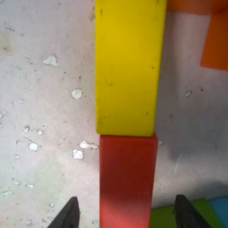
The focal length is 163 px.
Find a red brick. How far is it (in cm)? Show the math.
Pixel: (126, 185)
Edges: (99, 183), (153, 183)
Size in pixels = 153 - 99 = 54 px
Actual size ≈ 2.9 cm
Depth = focal length · actual size / size in pixels = 163 · 2.9 / 54 = 8.8 cm
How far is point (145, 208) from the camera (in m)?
0.091
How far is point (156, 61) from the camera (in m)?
0.071
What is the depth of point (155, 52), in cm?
7.1
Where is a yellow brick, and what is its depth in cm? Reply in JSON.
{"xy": [128, 60], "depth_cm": 7.1}
